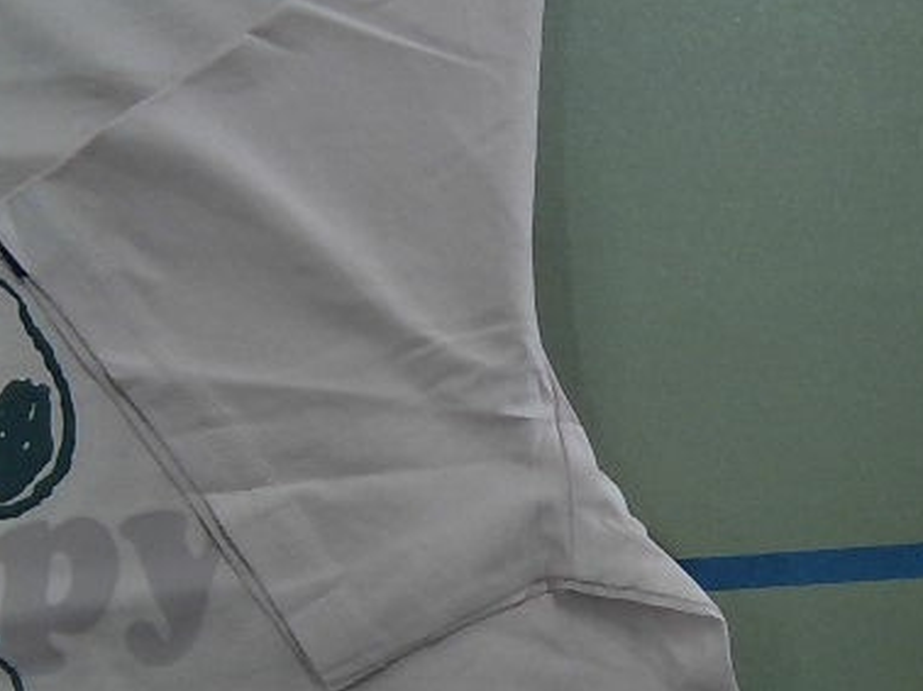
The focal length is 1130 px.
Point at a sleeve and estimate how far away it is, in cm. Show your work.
Location: (284, 257)
Edge pixels: (263, 22), (400, 655)
Apparent span = √((400 - 263)² + (655 - 22)²) = 648 px
True span ≈ 19.3 cm
Depth = focal length · true span / apparent span = 1130 · 19.3 / 648 = 33.7 cm
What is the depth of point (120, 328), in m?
0.332
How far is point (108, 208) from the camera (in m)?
0.334
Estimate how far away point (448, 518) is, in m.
0.325
